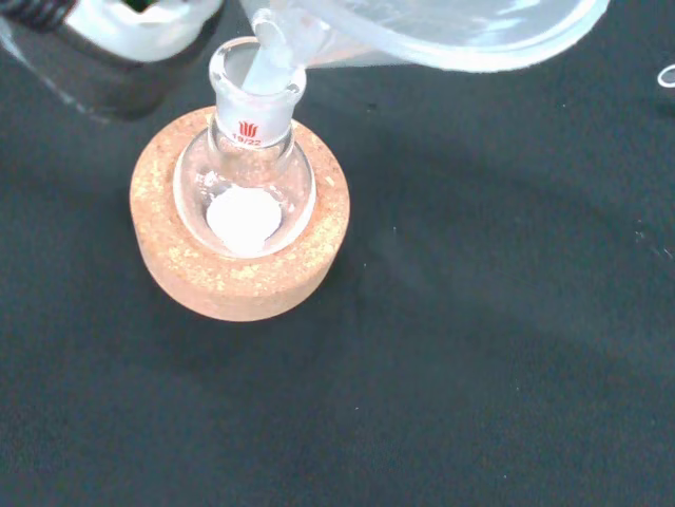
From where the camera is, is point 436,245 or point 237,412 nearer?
point 237,412

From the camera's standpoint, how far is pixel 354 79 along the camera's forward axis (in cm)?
30.2

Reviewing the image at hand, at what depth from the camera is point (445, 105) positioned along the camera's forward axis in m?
0.307

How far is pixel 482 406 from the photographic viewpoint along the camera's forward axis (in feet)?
0.831

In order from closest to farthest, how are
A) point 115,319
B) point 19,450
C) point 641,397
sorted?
point 19,450 → point 115,319 → point 641,397

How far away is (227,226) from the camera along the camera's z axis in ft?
0.740

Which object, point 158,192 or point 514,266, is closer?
point 158,192

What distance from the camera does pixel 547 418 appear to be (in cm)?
25.7

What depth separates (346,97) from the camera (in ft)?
0.974

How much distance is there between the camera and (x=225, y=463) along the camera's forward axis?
0.226 meters

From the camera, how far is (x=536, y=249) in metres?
0.286

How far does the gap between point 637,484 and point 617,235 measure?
0.109 metres

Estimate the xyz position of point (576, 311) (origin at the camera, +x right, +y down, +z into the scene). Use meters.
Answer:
(0.101, 0.024, 0.278)

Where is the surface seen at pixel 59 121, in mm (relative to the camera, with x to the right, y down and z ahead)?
(-113, -54, 263)

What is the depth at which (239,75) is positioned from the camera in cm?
17.2

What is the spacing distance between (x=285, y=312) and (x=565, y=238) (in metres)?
0.133

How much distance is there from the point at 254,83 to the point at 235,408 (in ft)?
0.393

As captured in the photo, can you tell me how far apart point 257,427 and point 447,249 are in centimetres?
10.9

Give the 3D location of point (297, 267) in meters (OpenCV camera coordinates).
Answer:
(-0.015, 0.005, 0.230)

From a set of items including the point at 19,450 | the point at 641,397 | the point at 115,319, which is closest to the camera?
the point at 19,450

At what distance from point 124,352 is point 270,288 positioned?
58 millimetres

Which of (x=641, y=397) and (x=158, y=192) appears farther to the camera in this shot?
(x=641, y=397)

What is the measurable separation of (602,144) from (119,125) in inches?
8.85
